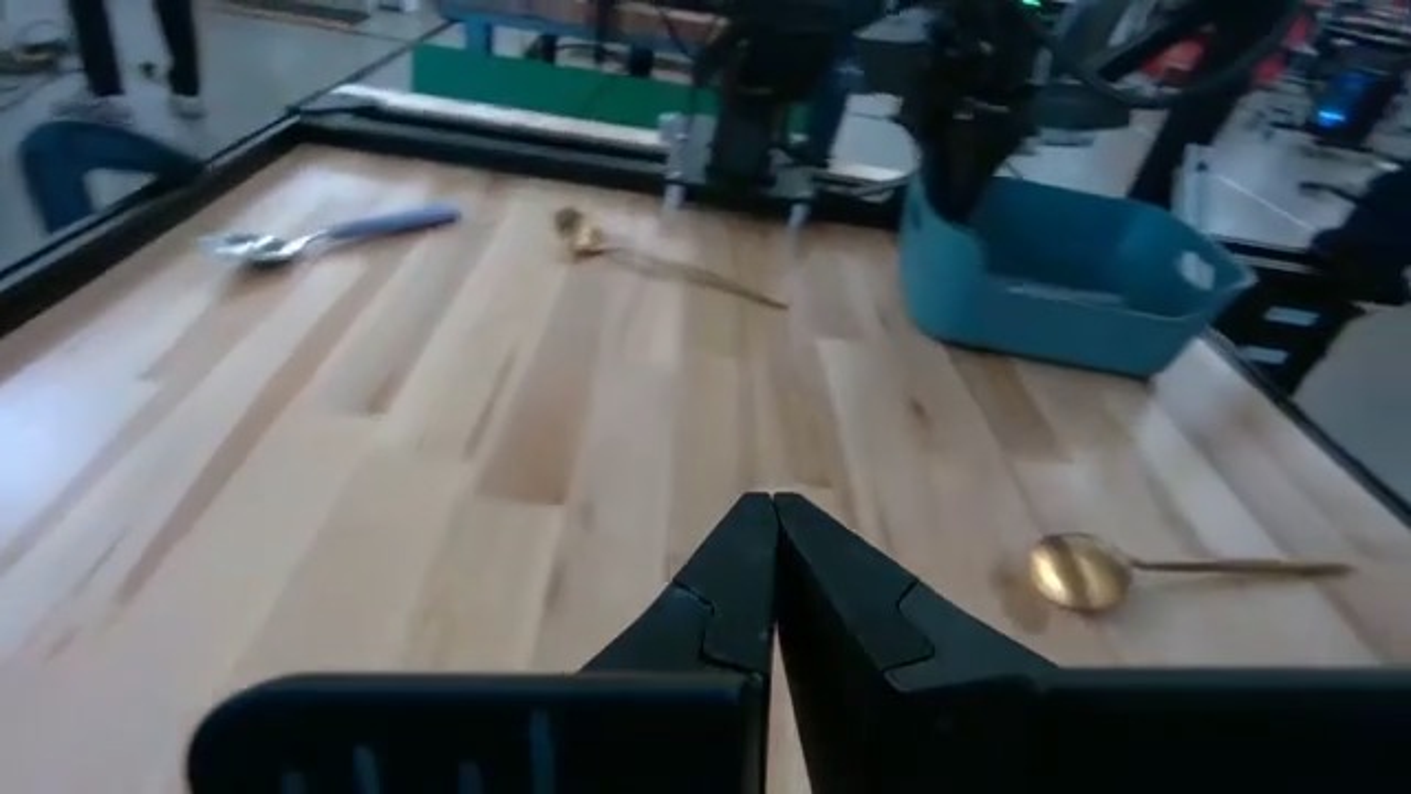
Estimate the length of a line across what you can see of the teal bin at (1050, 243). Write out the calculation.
True size: about 20.0 cm
Edge pixels: (900, 245), (1225, 306)
Apparent size = sqrt((1225 - 900)^2 + (306 - 245)^2) = 331 px
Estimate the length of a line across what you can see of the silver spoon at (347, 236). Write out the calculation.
True size: about 14.7 cm
Edge pixels: (218, 255), (454, 222)
Apparent size = sqrt((454 - 218)^2 + (255 - 222)^2) = 238 px
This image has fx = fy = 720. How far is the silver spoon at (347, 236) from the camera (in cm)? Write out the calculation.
Distance from the camera = focal length * true size / apparent size = 720 * 14.7 / 238 = 44.5 cm
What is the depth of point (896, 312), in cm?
50.3
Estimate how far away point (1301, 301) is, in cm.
64.8
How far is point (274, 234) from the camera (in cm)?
45.8
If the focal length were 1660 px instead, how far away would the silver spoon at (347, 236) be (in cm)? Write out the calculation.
Distance from the camera = focal length * true size / apparent size = 1660 * 14.7 / 238 = 102.5 cm
